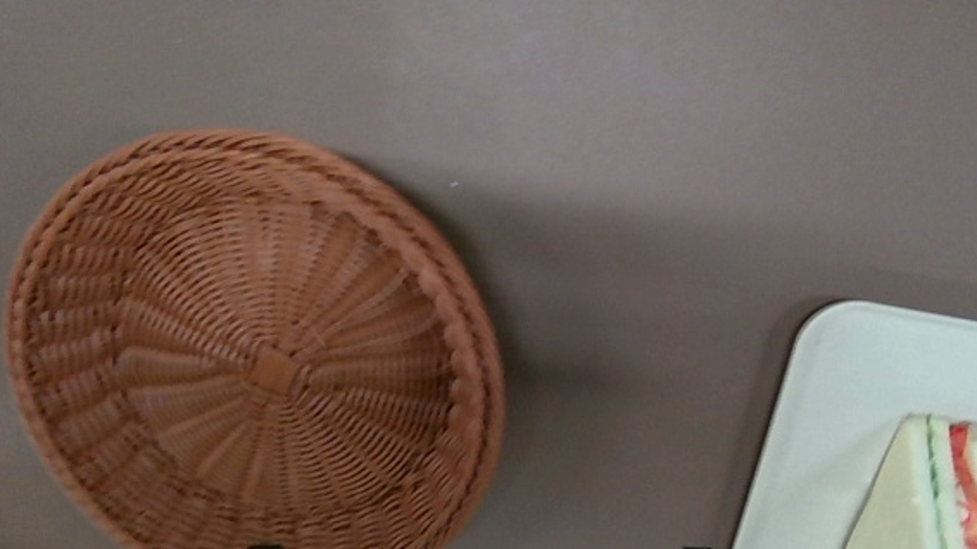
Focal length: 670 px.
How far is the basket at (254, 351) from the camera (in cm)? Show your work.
Physical size ≈ 28.6 cm
Edges: (7, 322), (503, 402)
Size in the image = √((503 - 7)² + (402 - 322)²) = 502 px
Depth = focal length × physical size / size in the image = 670 × 28.6 / 502 = 38.2 cm
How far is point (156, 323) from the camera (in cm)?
41.9
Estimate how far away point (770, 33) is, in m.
0.367
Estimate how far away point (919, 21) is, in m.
0.362
